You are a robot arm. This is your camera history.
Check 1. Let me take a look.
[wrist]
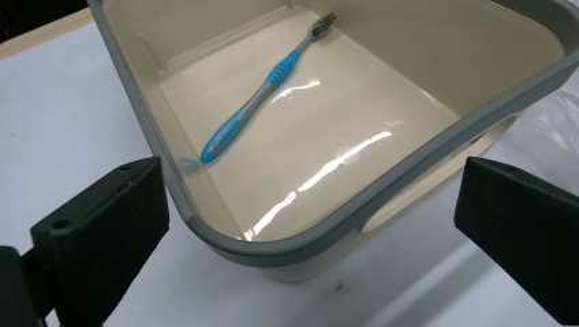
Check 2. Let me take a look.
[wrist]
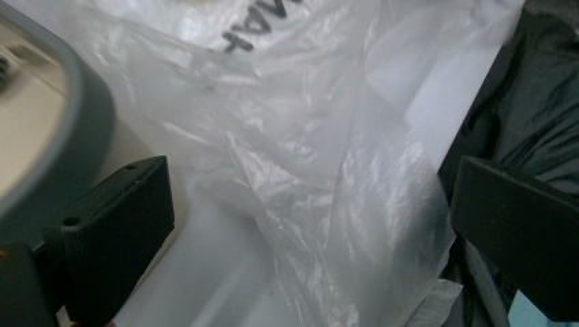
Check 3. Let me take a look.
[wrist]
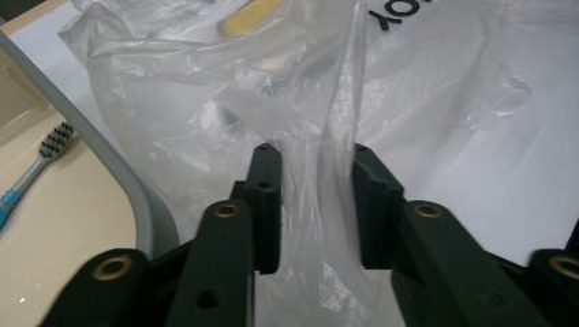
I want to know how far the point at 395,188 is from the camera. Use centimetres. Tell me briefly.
8 centimeters from the camera.
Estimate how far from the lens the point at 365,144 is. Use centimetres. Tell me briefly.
The camera is 18 centimeters from the point at 365,144.
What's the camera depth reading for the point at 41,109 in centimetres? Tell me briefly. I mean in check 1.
I'd estimate 28 centimeters.
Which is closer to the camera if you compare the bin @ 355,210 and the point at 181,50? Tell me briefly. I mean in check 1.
I'd say the bin @ 355,210.
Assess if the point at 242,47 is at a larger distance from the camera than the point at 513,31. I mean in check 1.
yes
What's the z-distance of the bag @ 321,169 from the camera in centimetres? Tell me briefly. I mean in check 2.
16 centimeters from the camera.
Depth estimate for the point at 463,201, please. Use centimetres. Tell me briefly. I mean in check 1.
It's 9 centimeters away.
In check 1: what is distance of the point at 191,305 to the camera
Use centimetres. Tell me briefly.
17 centimeters from the camera.
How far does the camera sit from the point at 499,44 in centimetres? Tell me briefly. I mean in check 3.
21 centimeters from the camera.
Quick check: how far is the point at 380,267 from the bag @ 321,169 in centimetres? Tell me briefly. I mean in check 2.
approx 6 centimeters
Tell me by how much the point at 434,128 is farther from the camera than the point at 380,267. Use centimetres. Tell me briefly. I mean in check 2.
3 centimeters farther.
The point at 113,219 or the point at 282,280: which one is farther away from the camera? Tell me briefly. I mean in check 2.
The point at 282,280 is the more distant one.
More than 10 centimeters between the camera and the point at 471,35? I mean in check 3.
yes
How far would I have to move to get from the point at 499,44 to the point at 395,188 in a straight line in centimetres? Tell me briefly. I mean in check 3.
It's about 20 centimeters.
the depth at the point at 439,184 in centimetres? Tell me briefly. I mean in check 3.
Depth: 16 centimeters.
